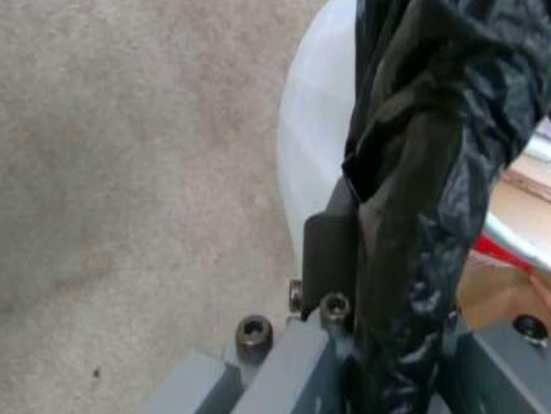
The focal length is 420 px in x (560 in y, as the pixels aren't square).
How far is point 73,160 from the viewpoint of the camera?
39.2 cm

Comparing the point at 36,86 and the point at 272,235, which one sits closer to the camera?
the point at 36,86

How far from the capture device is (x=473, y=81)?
0.237ft

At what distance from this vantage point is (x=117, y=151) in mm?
413

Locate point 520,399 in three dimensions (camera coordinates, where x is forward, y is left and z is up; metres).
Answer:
(0.068, -0.043, -0.026)

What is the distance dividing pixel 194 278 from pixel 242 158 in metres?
0.12

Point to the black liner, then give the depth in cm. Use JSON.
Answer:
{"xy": [417, 182], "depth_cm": 7.2}

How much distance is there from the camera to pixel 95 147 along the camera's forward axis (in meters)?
0.40

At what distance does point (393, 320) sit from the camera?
3.03 inches

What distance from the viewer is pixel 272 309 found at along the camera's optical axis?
1.673 feet

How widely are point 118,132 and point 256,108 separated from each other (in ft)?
0.53

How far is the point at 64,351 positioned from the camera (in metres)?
0.38

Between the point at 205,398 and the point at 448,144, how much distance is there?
0.185 feet

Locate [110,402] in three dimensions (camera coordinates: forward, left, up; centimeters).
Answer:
(40.3, 15.1, -13.6)

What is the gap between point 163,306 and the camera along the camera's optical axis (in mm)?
434

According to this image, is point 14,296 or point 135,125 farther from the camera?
point 135,125

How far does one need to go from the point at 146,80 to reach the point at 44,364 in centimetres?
21.4

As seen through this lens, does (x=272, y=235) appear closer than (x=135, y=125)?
No
